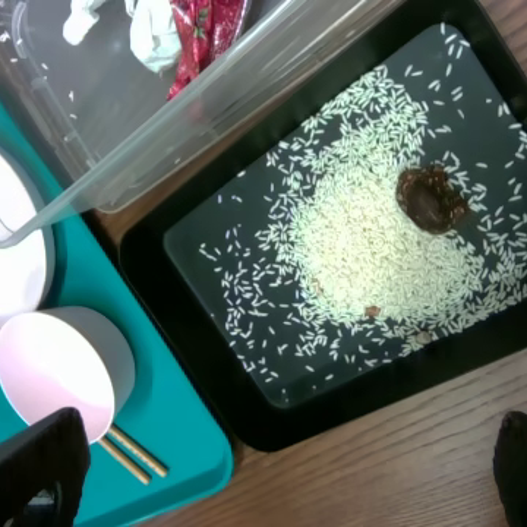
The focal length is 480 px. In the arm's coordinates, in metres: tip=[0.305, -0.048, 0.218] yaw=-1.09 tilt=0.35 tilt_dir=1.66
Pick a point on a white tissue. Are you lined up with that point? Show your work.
White tissue: pixel (154, 43)
Spot straight below the gripper: (403, 219)
Error right in the image ≈ -0.153 m
Error up in the image ≈ 0.103 m
Image right, in the arm's axes = (cos(yaw), sin(yaw)) = (cos(-1.09), sin(-1.09)) = (0.462, -0.887)
Image up, in the arm's axes = (-sin(yaw), cos(yaw)) = (0.887, 0.462)
Move = error right * image right + error up * image up = -0.153 * (0.462, -0.887) + 0.103 * (0.887, 0.462) = (0.021, 0.183) m
Goal = tip + move = (0.305, -0.048) + (0.021, 0.183) = (0.326, 0.135) m
Length of the move = sqrt(0.021^2 + 0.183^2) = 0.184 m
Lined up (within 0.02 m)? 0.184 >= 0.02, so no
